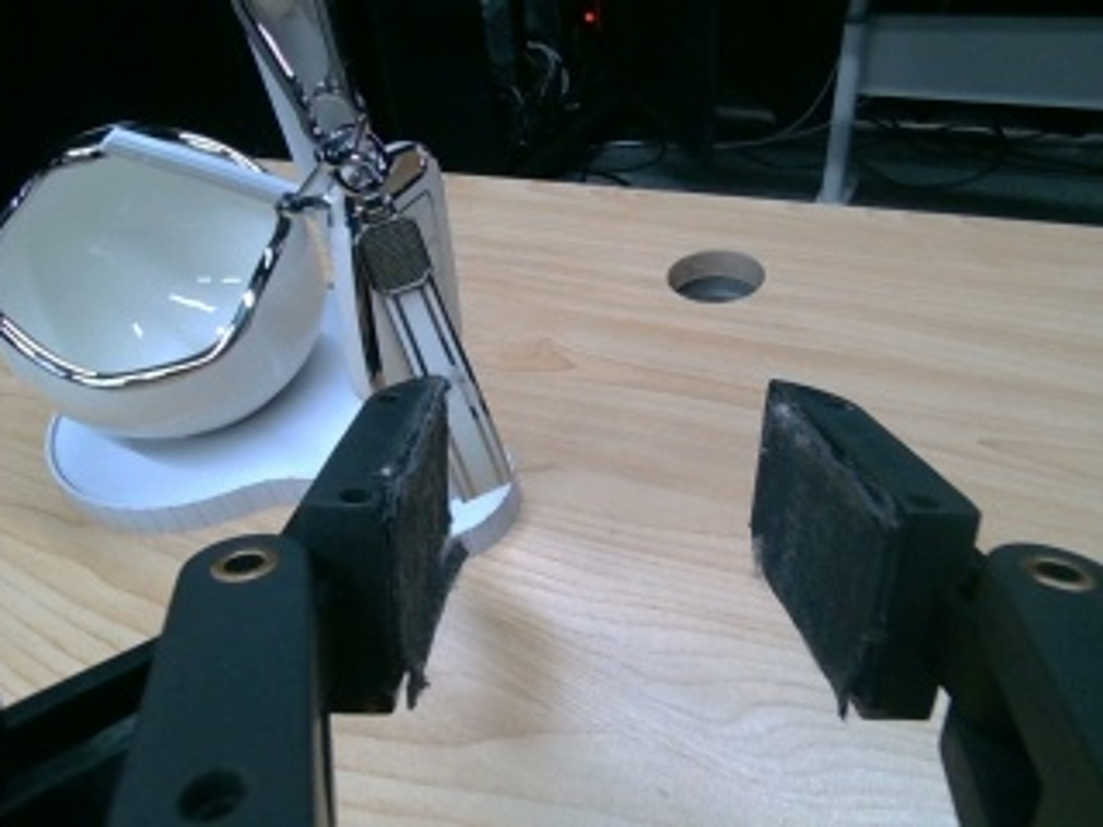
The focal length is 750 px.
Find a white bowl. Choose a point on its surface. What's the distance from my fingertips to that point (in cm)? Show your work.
Where the fingertips would meet: at (602, 456), depth ≈ 11.2 cm
White bowl: at (149, 273), depth ≈ 35.2 cm
Ahead = object depth - fingertip depth = 35.2 - 11.2 = 24.0 cm
Right of the fingertips ≈ -19.4 cm
Down from the fingertips ≈ -7.2 cm
Straight-line distance = √(ahead² + right² + down²) = √(24.0² + (-19.4)² + (-7.2)²) = 31.7 cm
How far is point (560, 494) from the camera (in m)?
0.298
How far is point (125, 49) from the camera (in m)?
1.223
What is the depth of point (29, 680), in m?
0.269
